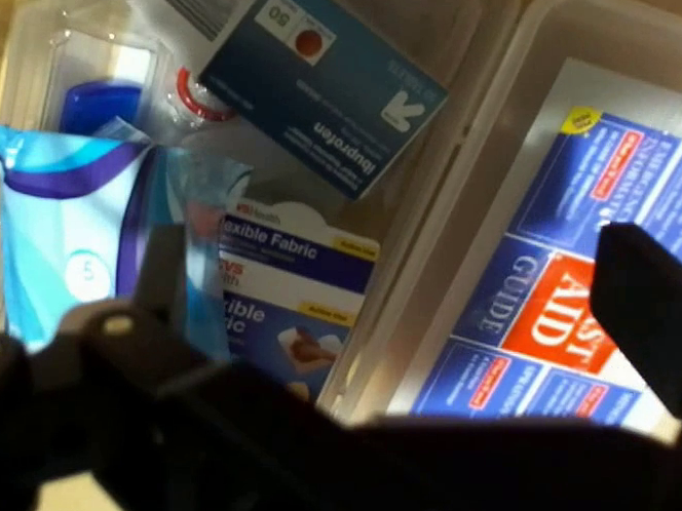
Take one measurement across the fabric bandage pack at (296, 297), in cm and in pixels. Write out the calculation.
Physical size ≈ 5.9 cm
Edges: (221, 259), (352, 326)
Size in the image = √((352 − 221)² + (326 − 259)²) = 147 px
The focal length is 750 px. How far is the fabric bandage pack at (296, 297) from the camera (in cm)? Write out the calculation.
Distance from the camera = focal length × physical size ÷ size in the image = 750 × 5.9 ÷ 147 = 30.1 cm
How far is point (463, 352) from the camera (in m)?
0.338
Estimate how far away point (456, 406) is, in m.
0.352
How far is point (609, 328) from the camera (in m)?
0.153
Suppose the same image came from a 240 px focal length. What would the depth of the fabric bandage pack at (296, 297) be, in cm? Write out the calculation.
Distance from the camera = focal length × physical size ÷ size in the image = 240 × 5.9 ÷ 147 = 9.6 cm
